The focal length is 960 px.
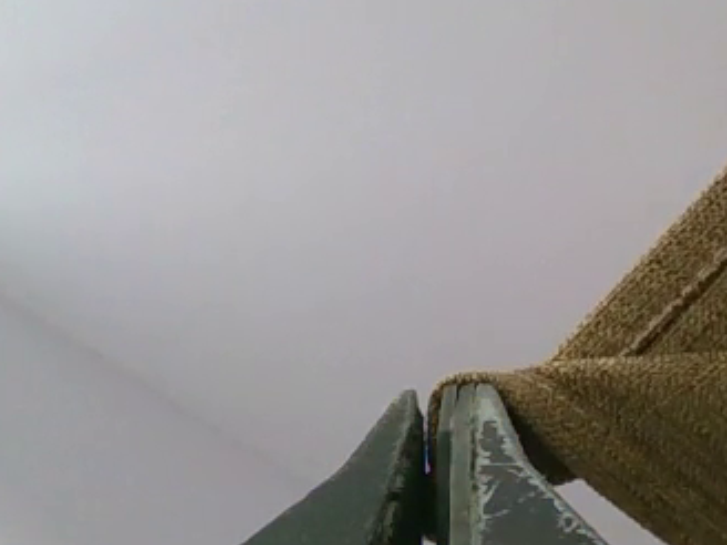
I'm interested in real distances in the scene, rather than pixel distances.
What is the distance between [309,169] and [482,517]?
2.194 ft

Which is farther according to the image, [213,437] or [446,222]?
[213,437]

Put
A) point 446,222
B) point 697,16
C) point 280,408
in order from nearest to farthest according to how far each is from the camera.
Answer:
point 697,16
point 446,222
point 280,408

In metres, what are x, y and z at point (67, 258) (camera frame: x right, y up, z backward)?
(-0.233, 0.012, -0.803)

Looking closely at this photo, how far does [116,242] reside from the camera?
792mm

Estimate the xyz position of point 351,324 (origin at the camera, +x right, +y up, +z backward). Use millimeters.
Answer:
(-7, -42, -794)

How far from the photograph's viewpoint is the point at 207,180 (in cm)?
76.4

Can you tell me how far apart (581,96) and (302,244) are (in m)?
0.249

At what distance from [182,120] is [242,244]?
107mm

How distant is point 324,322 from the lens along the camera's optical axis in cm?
79.7

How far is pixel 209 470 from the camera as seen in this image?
31.32 inches

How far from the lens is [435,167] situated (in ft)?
2.425

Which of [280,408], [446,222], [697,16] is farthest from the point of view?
[280,408]

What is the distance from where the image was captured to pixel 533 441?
13.6 cm

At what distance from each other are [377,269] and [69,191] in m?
0.248

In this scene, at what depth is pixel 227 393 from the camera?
831 mm

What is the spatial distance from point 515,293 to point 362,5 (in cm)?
25.6

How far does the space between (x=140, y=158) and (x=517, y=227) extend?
0.297m

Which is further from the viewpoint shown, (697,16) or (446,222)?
(446,222)

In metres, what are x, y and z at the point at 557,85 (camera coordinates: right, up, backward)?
(0.147, 0.142, -0.705)

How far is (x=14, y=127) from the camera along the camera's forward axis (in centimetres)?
76.8

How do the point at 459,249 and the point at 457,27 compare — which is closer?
the point at 457,27

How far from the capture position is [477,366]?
79.5 cm
